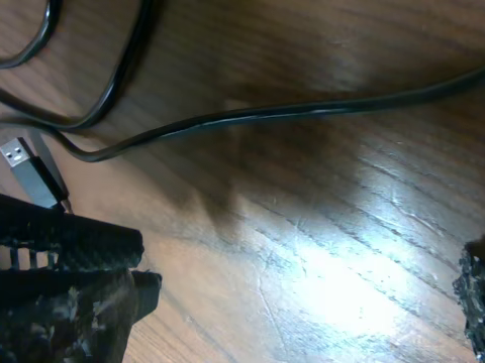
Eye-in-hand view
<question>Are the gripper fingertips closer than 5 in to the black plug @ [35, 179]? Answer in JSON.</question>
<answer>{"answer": false}</answer>
